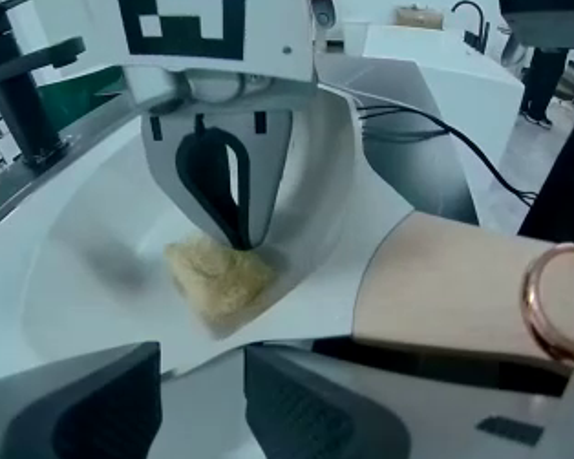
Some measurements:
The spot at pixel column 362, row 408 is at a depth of 5.8 cm.
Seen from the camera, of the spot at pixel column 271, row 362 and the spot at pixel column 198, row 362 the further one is the spot at pixel column 198, row 362.
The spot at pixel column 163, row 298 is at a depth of 23.4 cm.
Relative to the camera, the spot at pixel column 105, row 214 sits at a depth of 26.6 cm.
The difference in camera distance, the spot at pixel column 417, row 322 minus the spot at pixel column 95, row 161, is -18.1 cm.
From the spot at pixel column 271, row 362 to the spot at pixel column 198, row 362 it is 4.5 cm.
